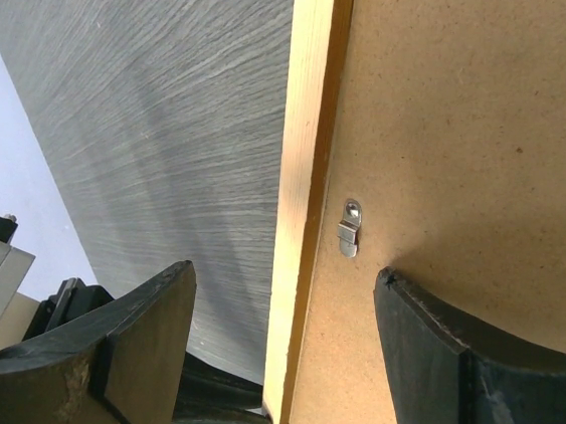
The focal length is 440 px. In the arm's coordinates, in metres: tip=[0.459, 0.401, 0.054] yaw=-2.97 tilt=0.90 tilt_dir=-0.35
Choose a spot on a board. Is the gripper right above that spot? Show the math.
Board: pixel (525, 129)
Going straight down, the gripper lands at: (337, 249)
Offset right in the picture ~ 0.057 m
Offset up in the picture ~ 0.057 m
Picture right, in the arm's axes = (cos(yaw), sin(yaw)) = (cos(-2.97), sin(-2.97)) = (-0.985, -0.171)
Picture up, in the arm's axes = (-sin(yaw), cos(yaw)) = (0.171, -0.985)
Move = offset right * picture right + offset up * picture up = 0.057 * (-0.985, -0.171) + 0.057 * (0.171, -0.985) = (-0.046, -0.066) m
New position = tip + move = (0.459, 0.401) + (-0.046, -0.066) = (0.413, 0.335) m
Distance to move = sqrt((-0.046)**2 + (-0.066)**2) = 0.080 m
Lined up (within 0.02 m)? 0.080 >= 0.02, so no
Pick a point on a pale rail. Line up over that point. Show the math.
Pale rail: pixel (309, 129)
Going straight down, the gripper lands at: (337, 249)
Offset right in the picture ~ -0.009 m
Offset up in the picture ~ 0.045 m
Picture right, in the arm's axes = (cos(yaw), sin(yaw)) = (cos(-2.97), sin(-2.97)) = (-0.985, -0.171)
Picture up, in the arm's axes = (-sin(yaw), cos(yaw)) = (0.171, -0.985)
Move = offset right * picture right + offset up * picture up = -0.009 * (-0.985, -0.171) + 0.045 * (0.171, -0.985) = (0.017, -0.043) m
New position = tip + move = (0.459, 0.401) + (0.017, -0.043) = (0.476, 0.358) m
Distance to move = sqrt(0.017**2 + (-0.043)**2) = 0.046 m
Already lined up (within 0.02 m)? 0.046 >= 0.02, so no
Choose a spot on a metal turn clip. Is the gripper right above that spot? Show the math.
Metal turn clip: pixel (350, 226)
Going straight down, the gripper lands at: (337, 249)
Offset right in the picture ~ 0.005 m
Offset up in the picture ~ 0.012 m
Picture right, in the arm's axes = (cos(yaw), sin(yaw)) = (cos(-2.97), sin(-2.97)) = (-0.985, -0.171)
Picture up, in the arm's axes = (-sin(yaw), cos(yaw)) = (0.171, -0.985)
Move = offset right * picture right + offset up * picture up = 0.005 * (-0.985, -0.171) + 0.012 * (0.171, -0.985) = (-0.003, -0.013) m
New position = tip + move = (0.459, 0.401) + (-0.003, -0.013) = (0.456, 0.388) m
Distance to move = sqrt((-0.003)**2 + (-0.013)**2) = 0.013 m
Lined up (within 0.02 m)? 0.013 < 0.02, so yes
